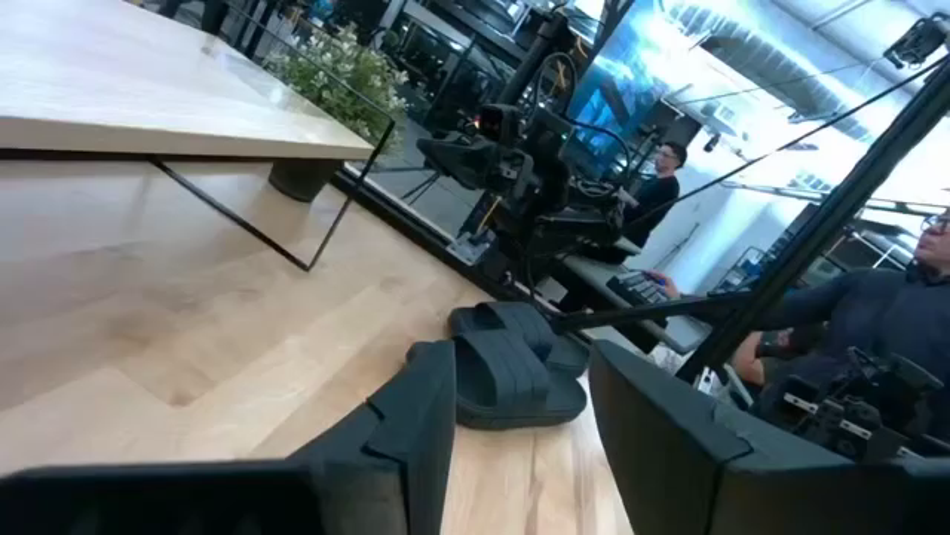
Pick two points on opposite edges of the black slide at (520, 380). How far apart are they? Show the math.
True span ≈ 10.2 cm
Edge pixels: (519, 332), (521, 426)
Span in pixels = √((521 − 519)² + (426 − 332)²) = 94 px
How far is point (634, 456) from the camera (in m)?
0.08
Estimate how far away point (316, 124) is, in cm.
41.4
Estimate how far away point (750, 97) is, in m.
3.80
